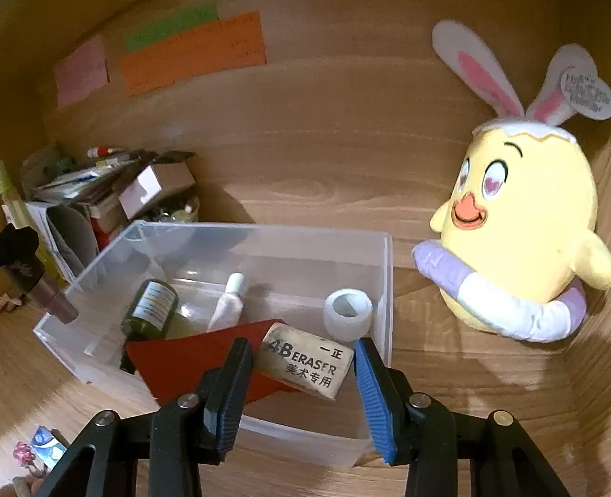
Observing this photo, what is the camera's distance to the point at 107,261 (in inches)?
9.04

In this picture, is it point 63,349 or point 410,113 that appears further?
point 410,113

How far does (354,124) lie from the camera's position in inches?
10.87

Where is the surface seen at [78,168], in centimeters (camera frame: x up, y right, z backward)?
(14.6, -37.9, -36.0)

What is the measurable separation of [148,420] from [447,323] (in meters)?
0.241

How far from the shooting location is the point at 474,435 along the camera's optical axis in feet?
0.190

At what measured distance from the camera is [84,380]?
19.1 cm

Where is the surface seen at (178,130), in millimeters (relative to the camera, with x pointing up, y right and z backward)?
(153, -159, -319)

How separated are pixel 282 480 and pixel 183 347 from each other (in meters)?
0.105

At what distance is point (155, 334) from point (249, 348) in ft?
0.469

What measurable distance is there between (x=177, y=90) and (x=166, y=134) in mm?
62

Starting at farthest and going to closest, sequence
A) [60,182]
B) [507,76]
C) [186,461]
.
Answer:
[60,182], [507,76], [186,461]

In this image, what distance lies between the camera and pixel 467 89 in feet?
0.722

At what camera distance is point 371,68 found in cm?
23.8

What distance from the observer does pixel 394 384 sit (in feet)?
0.269

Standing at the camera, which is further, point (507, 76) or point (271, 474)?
point (507, 76)

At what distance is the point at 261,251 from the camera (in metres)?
0.252

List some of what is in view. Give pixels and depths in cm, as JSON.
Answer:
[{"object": "white tape roll", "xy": [347, 312], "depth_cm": 23.0}, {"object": "white bottle", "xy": [228, 303], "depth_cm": 24.2}, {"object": "yellow plush chick", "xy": [524, 226], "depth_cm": 14.5}, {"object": "green bottle", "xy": [149, 308], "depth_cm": 20.8}, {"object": "red sheet", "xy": [185, 356], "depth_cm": 13.2}]
